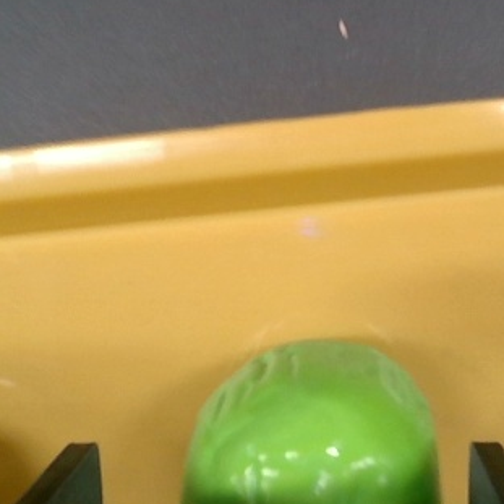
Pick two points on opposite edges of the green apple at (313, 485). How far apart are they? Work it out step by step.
Real span ≈ 6.0 cm
Endpoints: (183, 485), (438, 485)
Apparent span = 438 − 183 = 255 px
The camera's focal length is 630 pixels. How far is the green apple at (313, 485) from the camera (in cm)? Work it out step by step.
Distance = focal length × real span / apparent span = 630 × 6.0 / 255 = 14.8 cm
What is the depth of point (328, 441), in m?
0.14
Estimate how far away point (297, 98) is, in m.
0.20
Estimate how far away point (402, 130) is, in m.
0.17
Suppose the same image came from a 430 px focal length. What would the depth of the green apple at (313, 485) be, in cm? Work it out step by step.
Distance = focal length × real span / apparent span = 430 × 6.0 / 255 = 10.1 cm
